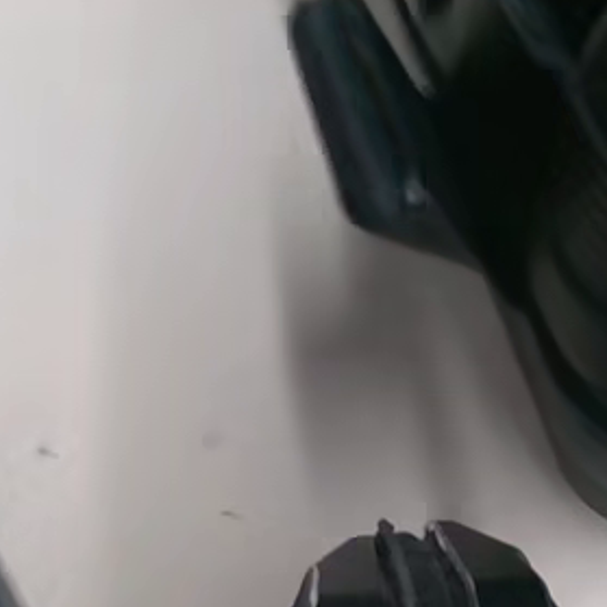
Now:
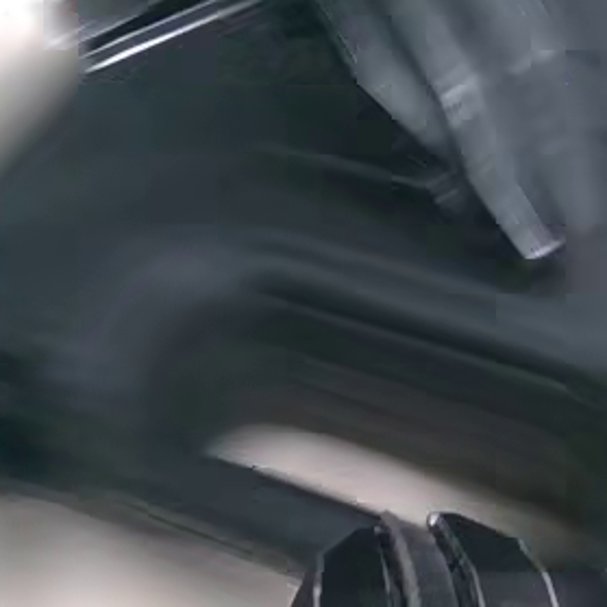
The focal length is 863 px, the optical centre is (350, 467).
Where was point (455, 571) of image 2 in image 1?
on the gripper
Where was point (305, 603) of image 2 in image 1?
on the gripper
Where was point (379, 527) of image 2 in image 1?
on the gripper
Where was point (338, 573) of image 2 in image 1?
on the gripper
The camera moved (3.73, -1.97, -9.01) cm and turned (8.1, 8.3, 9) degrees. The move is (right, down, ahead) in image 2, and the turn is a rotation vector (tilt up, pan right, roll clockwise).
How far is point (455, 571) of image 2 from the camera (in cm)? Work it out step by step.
Same point in image 1: it moves with the camera, so can't triangulate
Depth ≈ 7.6 cm
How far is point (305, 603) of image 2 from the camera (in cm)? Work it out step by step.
Same point in image 1: it moves with the camera, so can't triangulate
Depth ≈ 7.2 cm
